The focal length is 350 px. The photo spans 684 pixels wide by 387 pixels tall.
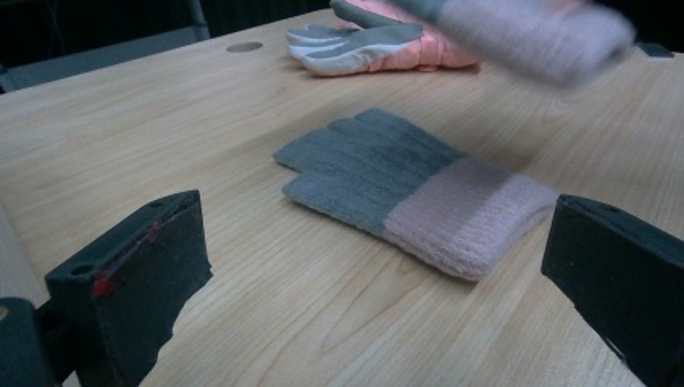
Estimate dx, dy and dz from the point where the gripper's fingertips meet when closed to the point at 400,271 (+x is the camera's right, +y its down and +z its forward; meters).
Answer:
(0.017, 0.030, 0.048)

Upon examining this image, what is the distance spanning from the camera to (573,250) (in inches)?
3.22

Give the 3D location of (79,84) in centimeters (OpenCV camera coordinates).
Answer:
(-29.6, -12.3, 39.4)

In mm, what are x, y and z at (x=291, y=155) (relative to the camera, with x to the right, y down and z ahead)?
(-33, -25, 232)

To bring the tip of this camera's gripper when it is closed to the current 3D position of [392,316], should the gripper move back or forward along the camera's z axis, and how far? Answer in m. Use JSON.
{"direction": "forward", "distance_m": 0.030}

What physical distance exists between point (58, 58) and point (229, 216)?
1529 millimetres

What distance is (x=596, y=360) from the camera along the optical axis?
124 millimetres

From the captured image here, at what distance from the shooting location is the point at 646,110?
10.69 inches

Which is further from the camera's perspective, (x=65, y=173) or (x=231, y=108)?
(x=231, y=108)

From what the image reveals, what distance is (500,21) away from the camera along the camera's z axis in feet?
0.384

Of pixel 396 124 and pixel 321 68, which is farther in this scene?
pixel 321 68

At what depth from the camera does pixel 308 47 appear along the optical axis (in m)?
0.369

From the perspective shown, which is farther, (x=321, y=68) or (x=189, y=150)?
(x=321, y=68)

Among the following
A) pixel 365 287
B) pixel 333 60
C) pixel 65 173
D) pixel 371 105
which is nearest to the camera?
pixel 365 287

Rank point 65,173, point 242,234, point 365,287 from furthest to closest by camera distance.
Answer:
point 65,173, point 242,234, point 365,287

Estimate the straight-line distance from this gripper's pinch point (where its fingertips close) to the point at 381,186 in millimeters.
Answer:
82

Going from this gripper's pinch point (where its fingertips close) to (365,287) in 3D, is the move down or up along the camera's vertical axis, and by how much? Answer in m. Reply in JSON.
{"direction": "down", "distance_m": 0.035}

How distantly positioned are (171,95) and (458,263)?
32.6cm

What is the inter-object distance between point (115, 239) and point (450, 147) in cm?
19.7

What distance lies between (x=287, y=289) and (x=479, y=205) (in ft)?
0.323

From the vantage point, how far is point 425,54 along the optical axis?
344mm

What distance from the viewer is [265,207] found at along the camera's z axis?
0.663 ft

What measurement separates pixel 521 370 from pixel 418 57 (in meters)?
0.299

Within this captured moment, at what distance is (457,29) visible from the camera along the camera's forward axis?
12.3 cm

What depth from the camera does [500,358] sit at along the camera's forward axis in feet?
0.415

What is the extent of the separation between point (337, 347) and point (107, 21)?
5.784 feet

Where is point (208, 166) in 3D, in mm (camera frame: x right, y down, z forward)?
(-90, -18, 240)
